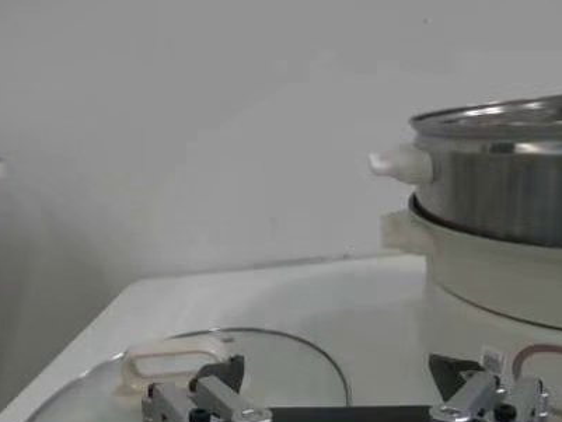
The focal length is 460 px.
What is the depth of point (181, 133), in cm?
66.8
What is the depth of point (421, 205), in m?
0.387
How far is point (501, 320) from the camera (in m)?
0.322
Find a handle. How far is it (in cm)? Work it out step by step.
Location: (192, 348)
Edges: (120, 372), (228, 352)
Size in the image = sqrt((228 - 120)**2 + (372 - 352)**2) = 110 px
Actual size ~ 9.5 cm
Depth = focal length * actual size / size in the image = 460 * 9.5 / 110 = 39.7 cm
